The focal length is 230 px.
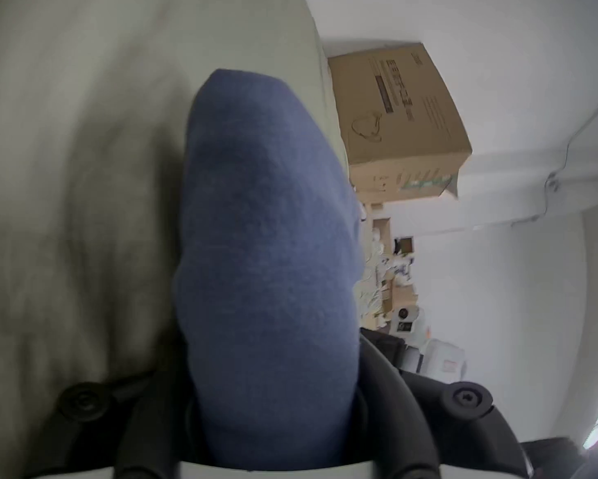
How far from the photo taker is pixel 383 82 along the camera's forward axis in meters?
0.772

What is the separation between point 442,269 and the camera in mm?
2824

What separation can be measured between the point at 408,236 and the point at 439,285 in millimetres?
817

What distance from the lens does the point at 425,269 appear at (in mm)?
2892

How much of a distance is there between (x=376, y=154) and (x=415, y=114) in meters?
0.240

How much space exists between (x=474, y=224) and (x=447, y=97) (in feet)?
8.918

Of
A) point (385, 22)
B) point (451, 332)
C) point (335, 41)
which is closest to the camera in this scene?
point (385, 22)

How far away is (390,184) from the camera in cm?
94.5

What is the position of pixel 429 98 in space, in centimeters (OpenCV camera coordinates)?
(52.6, -52.6, 71.1)

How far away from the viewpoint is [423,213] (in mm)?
2847

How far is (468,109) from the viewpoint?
1.173 meters

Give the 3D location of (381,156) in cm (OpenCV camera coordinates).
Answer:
(29.2, -28.1, 74.5)

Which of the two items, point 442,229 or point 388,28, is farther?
point 442,229

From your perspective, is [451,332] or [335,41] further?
[451,332]

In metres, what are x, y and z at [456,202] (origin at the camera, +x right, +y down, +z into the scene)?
(2.163, -0.443, 2.715)

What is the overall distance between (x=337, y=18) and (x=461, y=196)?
9.324ft

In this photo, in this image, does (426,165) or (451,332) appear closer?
(426,165)

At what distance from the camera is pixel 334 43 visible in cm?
77.9

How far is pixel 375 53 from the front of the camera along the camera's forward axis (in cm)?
79.7

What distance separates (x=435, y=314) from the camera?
276.6 cm

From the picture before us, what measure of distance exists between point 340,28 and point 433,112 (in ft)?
1.707

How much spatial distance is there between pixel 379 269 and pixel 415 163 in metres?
0.442

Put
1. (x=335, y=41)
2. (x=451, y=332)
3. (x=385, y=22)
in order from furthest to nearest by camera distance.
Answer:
(x=451, y=332)
(x=335, y=41)
(x=385, y=22)
